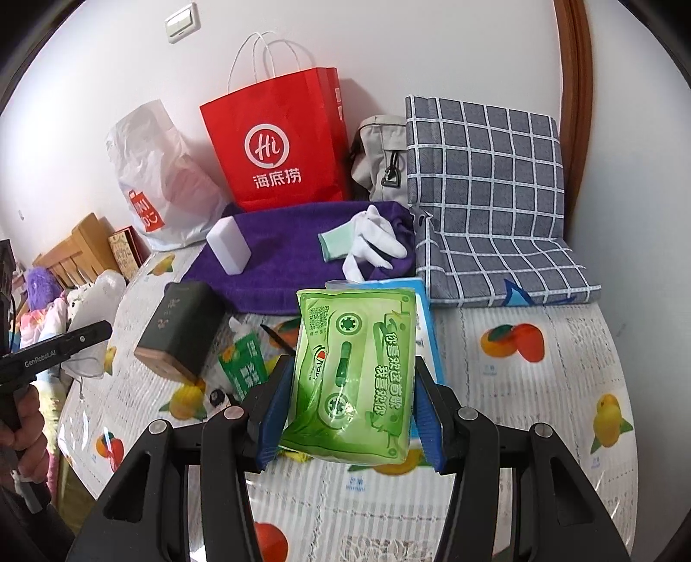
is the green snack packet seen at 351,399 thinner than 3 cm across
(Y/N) N
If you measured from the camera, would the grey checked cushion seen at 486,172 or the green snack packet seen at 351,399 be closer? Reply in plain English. Of the grey checked cushion seen at 486,172 and the green snack packet seen at 351,399, the one in front from the camera's view is the green snack packet.
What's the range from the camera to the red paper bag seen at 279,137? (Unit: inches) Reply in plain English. Relative to the camera, the red paper bag seen at 279,137 sits at a depth of 15 in.
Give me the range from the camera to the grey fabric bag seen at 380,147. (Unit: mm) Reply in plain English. Along the camera's viewing axis, the grey fabric bag seen at 380,147 is 391 mm out.
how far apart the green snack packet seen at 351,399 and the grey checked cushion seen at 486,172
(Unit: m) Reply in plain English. Measured in 3D, the distance from the green snack packet seen at 351,399 to the grey checked cushion seen at 486,172 is 0.37 m.
